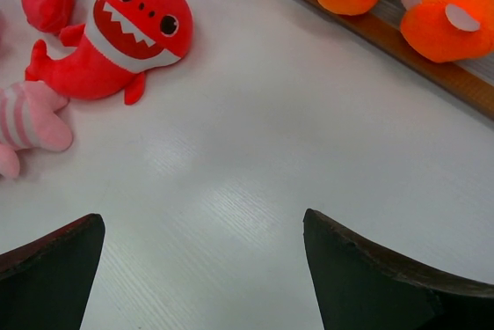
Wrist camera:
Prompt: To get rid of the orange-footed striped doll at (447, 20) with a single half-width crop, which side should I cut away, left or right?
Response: Right.

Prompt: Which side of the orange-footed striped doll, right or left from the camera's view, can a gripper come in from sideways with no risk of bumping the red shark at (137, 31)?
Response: Right.

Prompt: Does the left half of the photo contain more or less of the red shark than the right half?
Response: More.

